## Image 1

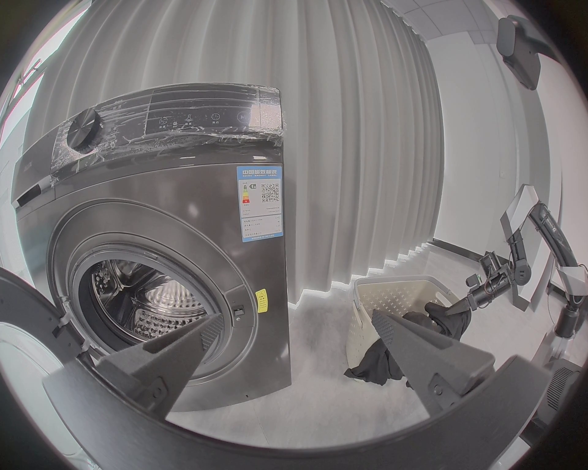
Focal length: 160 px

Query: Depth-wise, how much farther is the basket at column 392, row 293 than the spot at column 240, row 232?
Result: approximately 338 mm
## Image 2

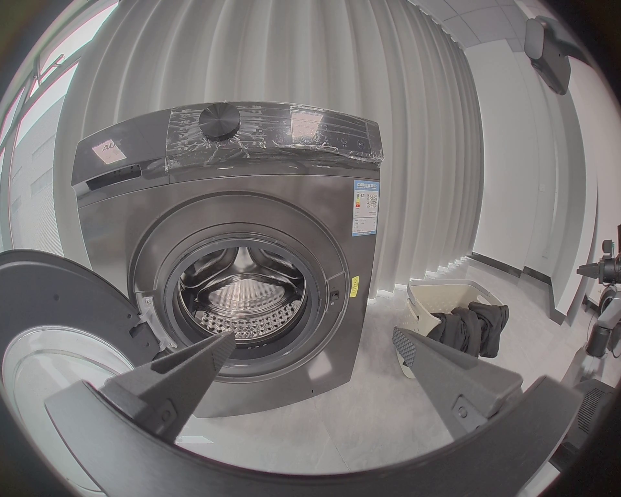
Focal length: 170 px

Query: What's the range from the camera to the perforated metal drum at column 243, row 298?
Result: approximately 594 mm
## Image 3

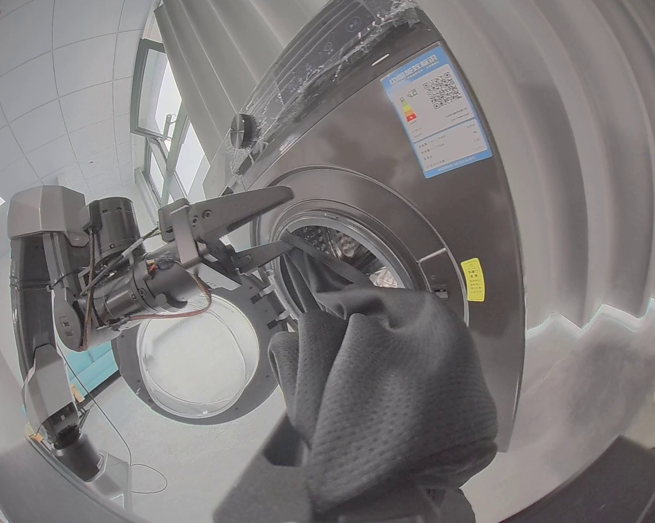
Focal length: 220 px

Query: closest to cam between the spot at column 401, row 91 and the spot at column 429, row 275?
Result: the spot at column 401, row 91
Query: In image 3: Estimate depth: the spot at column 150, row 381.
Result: approximately 374 mm
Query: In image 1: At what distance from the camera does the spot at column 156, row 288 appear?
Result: approximately 444 mm
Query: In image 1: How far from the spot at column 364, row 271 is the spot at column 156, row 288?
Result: approximately 1238 mm
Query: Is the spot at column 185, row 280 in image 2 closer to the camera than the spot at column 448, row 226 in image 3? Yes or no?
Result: no
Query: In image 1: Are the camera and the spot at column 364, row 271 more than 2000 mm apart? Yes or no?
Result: no
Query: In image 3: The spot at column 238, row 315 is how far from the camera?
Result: approximately 470 mm
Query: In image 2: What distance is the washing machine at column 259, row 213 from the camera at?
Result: approximately 259 mm
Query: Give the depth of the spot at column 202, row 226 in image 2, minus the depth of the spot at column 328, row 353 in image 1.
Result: -360 mm
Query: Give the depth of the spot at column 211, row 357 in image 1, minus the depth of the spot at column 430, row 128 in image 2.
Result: -574 mm
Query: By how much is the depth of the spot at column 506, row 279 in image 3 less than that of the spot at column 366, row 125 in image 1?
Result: 586 mm
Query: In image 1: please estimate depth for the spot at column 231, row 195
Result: approximately 206 mm
